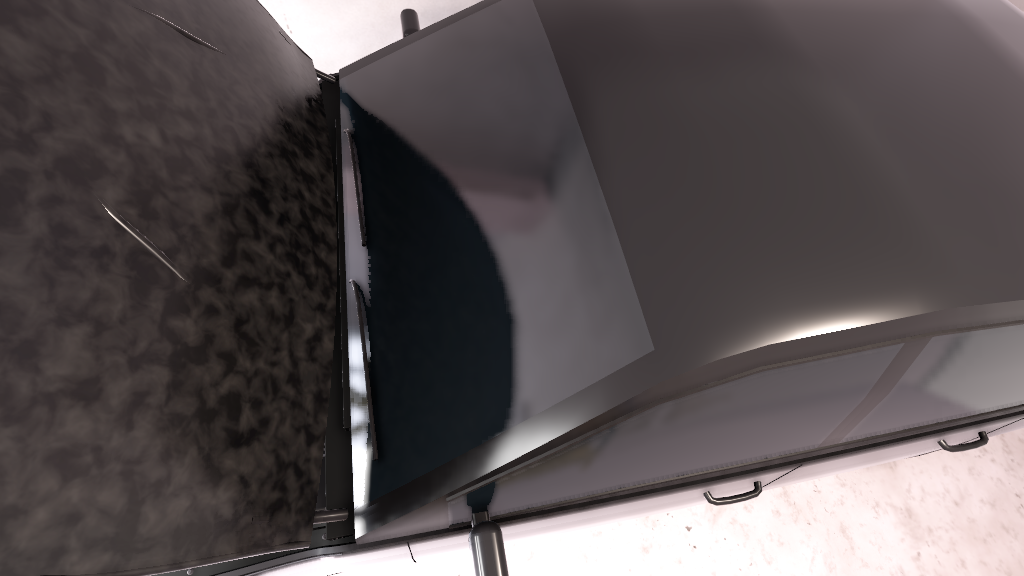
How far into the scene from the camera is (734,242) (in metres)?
1.013

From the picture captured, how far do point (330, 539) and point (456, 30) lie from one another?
4.968 feet

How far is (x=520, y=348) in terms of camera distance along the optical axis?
107.8 centimetres

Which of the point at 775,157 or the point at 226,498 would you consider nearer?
the point at 226,498

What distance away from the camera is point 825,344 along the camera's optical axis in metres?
0.966

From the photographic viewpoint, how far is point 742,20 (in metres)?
1.376

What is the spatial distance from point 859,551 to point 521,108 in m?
2.327

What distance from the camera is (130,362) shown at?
79.8 cm

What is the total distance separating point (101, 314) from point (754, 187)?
4.091ft

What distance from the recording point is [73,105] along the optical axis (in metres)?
0.822

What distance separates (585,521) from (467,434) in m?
0.502

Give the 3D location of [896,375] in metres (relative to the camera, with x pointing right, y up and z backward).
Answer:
(0.854, -0.194, -1.091)

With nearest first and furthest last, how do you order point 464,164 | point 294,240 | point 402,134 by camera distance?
point 294,240 → point 464,164 → point 402,134

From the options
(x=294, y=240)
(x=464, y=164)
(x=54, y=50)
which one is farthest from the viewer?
(x=464, y=164)

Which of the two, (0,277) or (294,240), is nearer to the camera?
(0,277)

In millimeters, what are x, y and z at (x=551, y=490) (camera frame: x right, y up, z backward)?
(89, -457, -1108)

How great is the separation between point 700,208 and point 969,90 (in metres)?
0.981

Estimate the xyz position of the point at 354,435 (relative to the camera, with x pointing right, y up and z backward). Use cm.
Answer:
(-38.5, -36.0, -120.0)

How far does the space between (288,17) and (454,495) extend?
2501 mm

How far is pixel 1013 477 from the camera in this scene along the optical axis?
2379 millimetres

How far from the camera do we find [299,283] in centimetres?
119.4

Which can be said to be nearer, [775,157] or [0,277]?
[0,277]

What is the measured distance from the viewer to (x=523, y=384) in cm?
104.6
